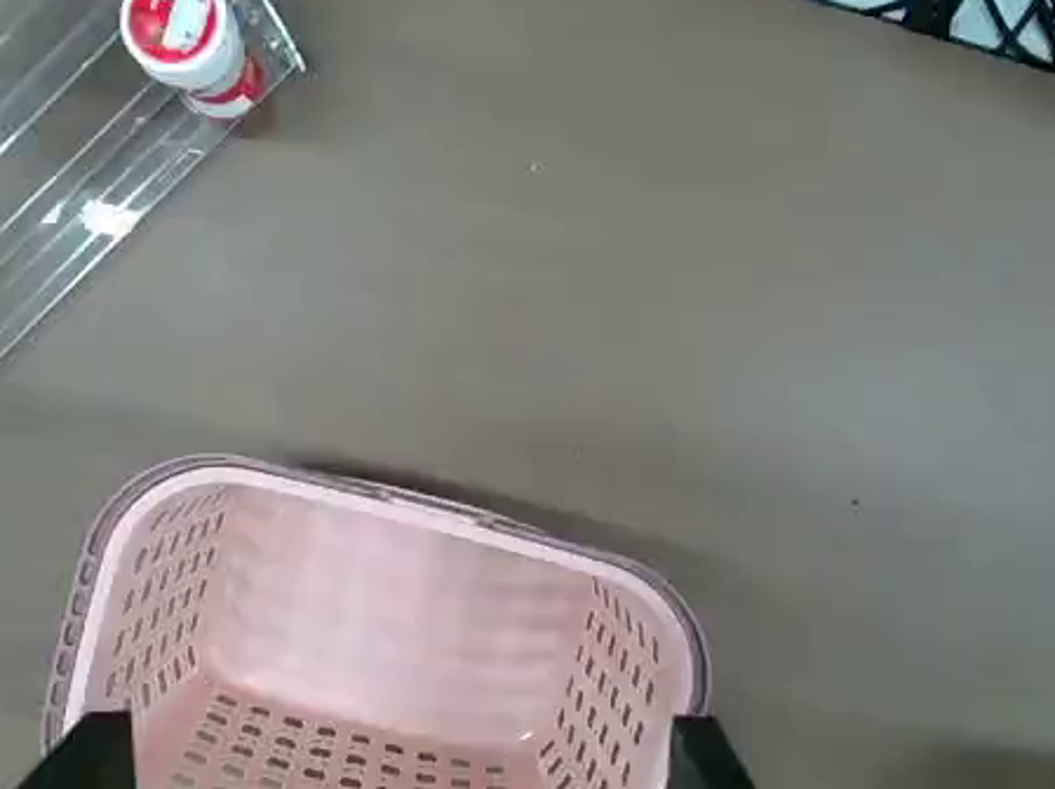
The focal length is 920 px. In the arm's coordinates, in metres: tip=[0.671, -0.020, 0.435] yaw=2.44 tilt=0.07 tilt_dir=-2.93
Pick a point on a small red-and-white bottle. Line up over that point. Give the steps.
Small red-and-white bottle: pixel (184, 34)
Where the gripper would land: (421, 500)
Error right in the image ≈ -0.117 m
Error up in the image ≈ 0.230 m
Image right, in the arm's axes = (cos(yaw), sin(yaw)) = (cos(2.44), sin(2.44)) = (-0.764, 0.645)
Image up, in the arm's axes = (-sin(yaw), cos(yaw)) = (-0.645, -0.764)
Move = error right · image right + error up · image up = -0.117 · (-0.764, 0.645) + 0.230 · (-0.645, -0.764) = (-0.059, -0.251) m
Target = tip + move = (0.671, -0.020) + (-0.059, -0.251) = (0.612, -0.271) m
Length of the move = √((-0.059)² + (-0.251)²) = 0.258 m
Lined up to begin with (within 0.02 m)? 0.258 ≥ 0.02, so no
